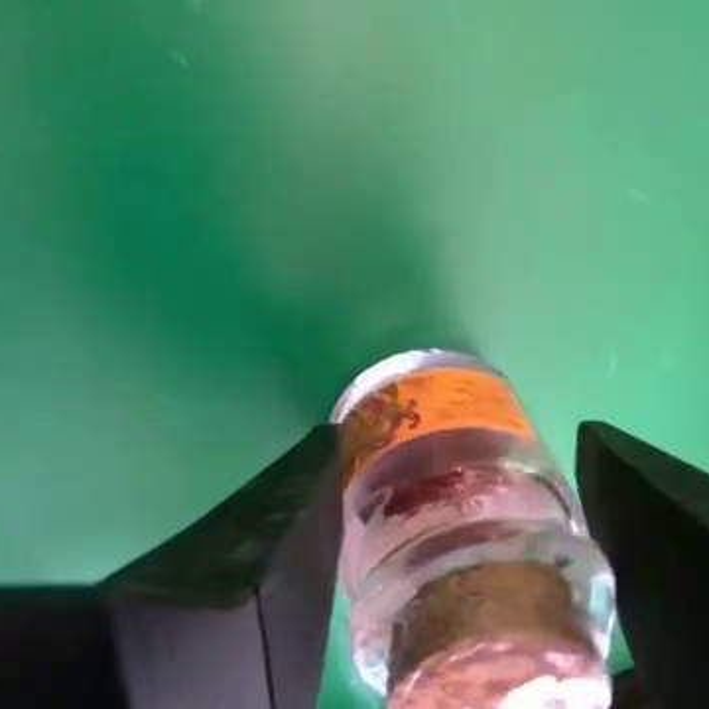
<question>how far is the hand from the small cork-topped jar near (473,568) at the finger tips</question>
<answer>Around 28 millimeters.</answer>
